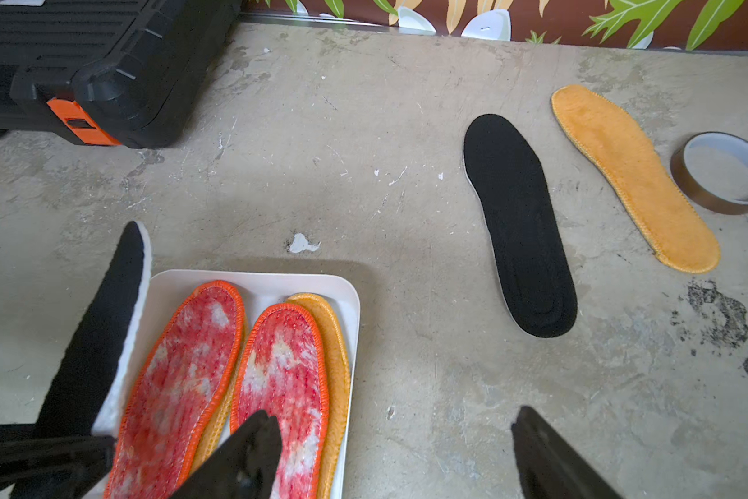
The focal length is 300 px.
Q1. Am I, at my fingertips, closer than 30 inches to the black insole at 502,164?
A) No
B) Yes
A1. B) Yes

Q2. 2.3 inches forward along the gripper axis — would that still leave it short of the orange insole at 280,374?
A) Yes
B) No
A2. A) Yes

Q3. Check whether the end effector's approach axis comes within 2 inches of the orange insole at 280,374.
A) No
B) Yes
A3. A) No

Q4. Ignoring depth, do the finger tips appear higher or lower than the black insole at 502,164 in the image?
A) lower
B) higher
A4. A) lower

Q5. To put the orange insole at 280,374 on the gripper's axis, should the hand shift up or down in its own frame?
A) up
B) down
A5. B) down

